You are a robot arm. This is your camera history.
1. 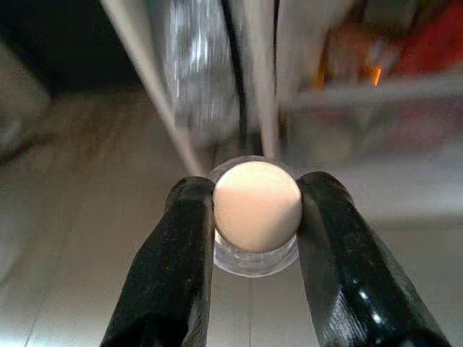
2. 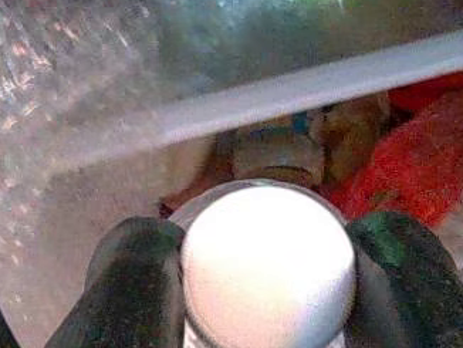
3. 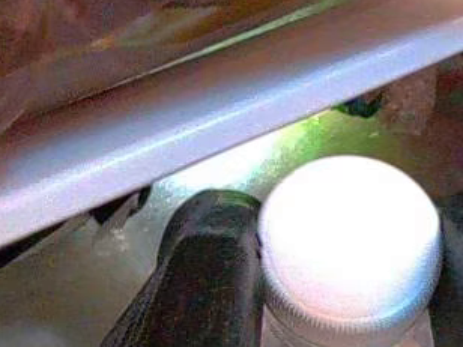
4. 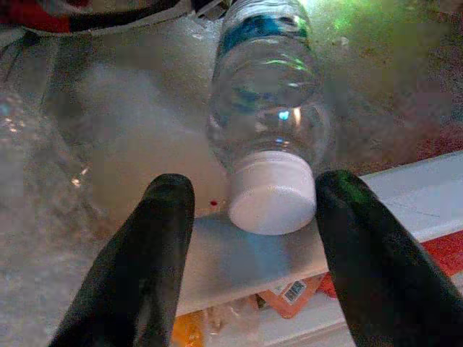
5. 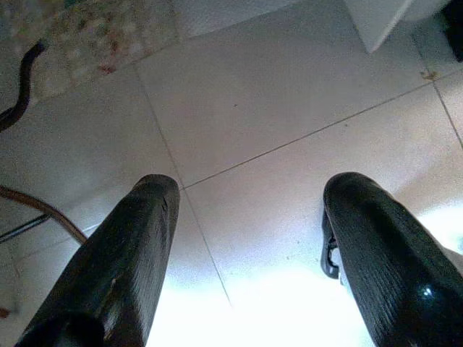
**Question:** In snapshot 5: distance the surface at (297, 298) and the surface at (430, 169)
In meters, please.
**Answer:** 0.385 meters

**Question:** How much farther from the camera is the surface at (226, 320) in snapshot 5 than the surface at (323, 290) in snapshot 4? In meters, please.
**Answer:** 0.380 meters

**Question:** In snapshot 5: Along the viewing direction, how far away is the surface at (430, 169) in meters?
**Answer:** 0.594 meters

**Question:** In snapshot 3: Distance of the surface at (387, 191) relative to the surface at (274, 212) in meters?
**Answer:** 0.017 meters

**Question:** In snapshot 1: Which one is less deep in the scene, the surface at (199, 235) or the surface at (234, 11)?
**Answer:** The surface at (199, 235)

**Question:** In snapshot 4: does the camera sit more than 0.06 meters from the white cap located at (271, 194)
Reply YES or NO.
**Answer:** YES

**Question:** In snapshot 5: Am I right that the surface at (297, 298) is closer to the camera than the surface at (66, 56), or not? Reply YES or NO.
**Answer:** YES

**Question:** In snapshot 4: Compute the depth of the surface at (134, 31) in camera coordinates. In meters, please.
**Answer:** 0.263 meters

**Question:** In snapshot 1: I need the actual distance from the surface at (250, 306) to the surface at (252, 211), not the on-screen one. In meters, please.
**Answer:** 0.725 meters

